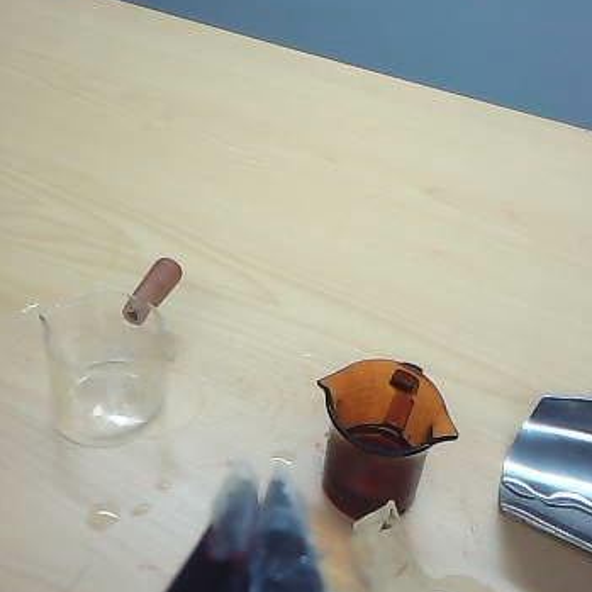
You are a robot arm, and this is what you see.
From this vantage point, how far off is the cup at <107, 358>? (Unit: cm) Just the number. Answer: 46.4
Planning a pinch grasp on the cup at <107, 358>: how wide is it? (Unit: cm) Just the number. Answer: 7.0
